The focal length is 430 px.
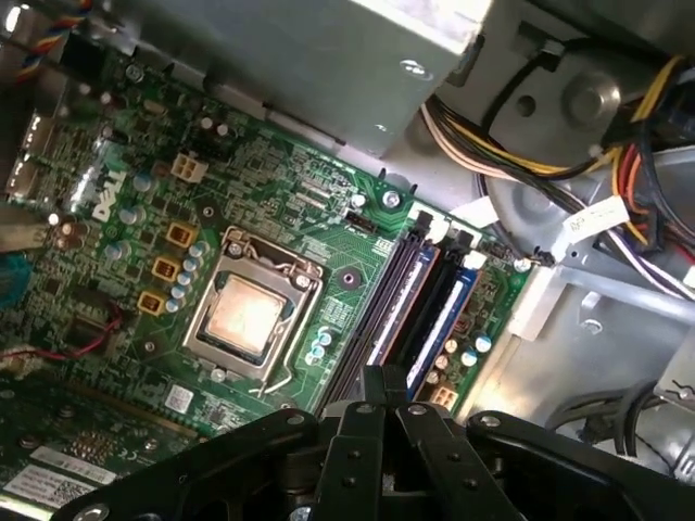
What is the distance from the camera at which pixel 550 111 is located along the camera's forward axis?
21.1cm

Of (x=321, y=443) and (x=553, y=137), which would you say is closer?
(x=321, y=443)

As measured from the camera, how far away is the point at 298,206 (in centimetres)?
20.6

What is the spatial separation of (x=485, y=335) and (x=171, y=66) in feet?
0.654

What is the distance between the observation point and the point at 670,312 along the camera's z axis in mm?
139

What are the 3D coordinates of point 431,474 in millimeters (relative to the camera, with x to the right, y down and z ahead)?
(17, 42, 85)

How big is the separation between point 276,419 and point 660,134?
16.2cm

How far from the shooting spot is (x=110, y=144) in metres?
0.201

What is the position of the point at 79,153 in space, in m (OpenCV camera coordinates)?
(-0.127, -0.053, 0.202)

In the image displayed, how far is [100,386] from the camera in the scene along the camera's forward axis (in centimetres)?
21.8

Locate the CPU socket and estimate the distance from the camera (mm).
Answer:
(248,316), 209 mm

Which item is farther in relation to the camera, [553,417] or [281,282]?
[553,417]

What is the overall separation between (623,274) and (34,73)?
27.7cm

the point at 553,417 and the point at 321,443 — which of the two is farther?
the point at 553,417

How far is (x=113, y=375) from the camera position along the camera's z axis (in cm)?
21.8

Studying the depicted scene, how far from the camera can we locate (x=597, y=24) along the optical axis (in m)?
0.197

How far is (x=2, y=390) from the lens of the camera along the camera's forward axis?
0.626 feet

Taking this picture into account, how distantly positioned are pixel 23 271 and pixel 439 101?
0.210 metres

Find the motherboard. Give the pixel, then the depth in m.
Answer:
(129,218), 0.197 m
